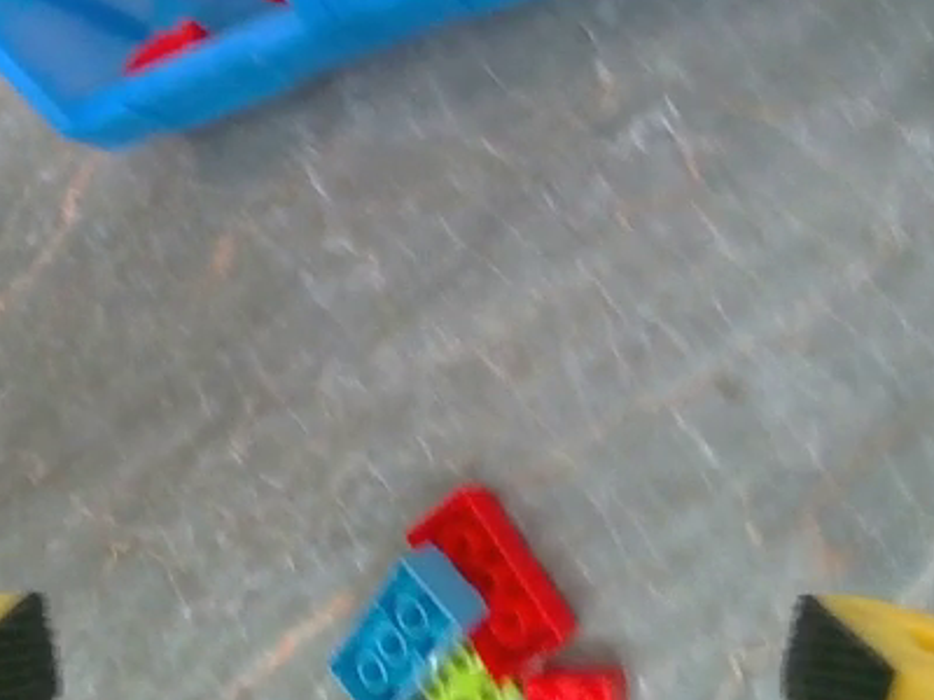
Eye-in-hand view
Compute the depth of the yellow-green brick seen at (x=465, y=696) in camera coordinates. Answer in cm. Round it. about 34cm
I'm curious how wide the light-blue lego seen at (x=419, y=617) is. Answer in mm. about 30mm
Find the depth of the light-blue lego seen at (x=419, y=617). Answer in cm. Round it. about 32cm
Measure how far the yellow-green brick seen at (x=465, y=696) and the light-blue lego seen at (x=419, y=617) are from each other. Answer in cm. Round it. about 4cm
